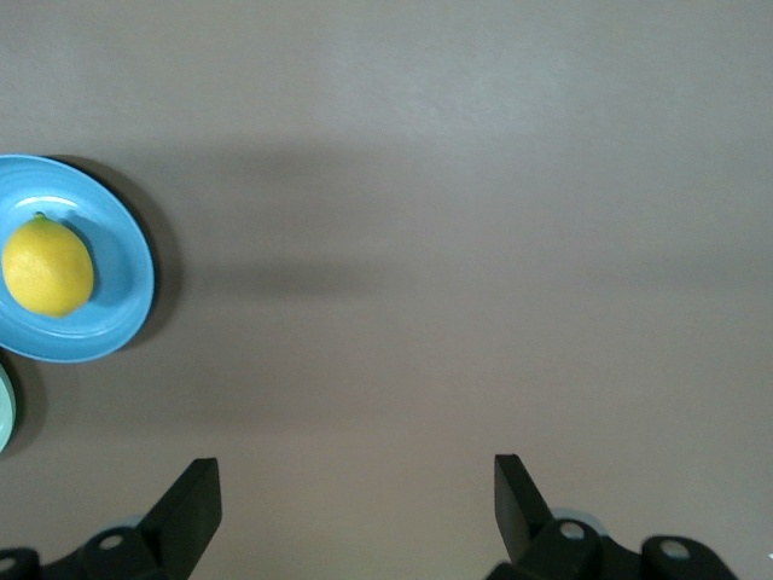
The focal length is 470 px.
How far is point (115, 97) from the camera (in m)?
0.404
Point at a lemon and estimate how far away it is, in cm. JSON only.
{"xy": [46, 260], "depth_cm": 39.4}
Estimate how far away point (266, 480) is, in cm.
54.4
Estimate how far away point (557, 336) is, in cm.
49.0
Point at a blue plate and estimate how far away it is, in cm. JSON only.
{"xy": [36, 184], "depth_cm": 41.6}
